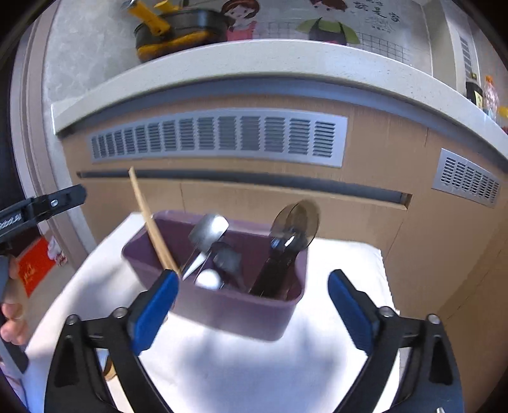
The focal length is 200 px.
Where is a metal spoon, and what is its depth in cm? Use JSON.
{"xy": [209, 233], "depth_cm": 20.2}
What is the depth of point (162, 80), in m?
0.228
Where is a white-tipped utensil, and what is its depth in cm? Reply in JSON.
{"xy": [208, 280], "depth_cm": 15.4}
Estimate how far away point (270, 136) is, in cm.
27.0
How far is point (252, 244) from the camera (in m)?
0.202
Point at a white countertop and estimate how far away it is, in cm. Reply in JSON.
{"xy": [254, 57], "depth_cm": 19.4}
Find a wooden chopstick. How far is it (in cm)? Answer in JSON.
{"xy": [149, 219], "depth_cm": 20.1}
